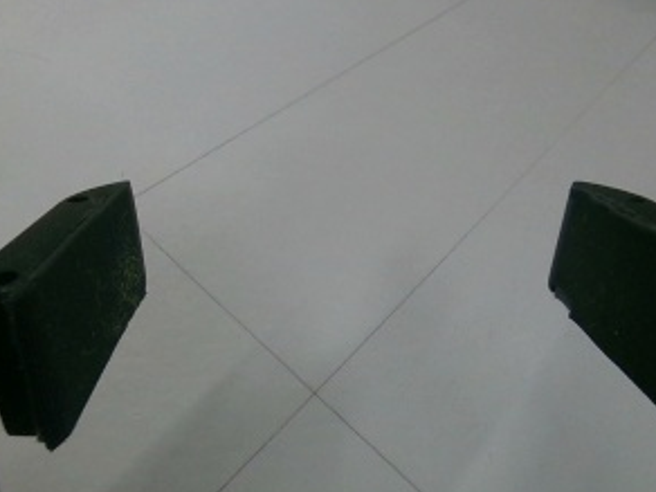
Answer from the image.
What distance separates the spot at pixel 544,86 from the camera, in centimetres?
23.1cm
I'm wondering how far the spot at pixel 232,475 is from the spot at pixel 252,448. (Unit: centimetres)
0.8cm
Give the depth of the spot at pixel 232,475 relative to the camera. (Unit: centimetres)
11.6cm
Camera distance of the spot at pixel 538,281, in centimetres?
16.1cm
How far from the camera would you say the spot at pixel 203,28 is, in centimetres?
23.3cm
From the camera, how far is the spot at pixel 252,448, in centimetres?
12.0cm
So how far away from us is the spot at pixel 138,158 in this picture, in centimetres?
17.5cm
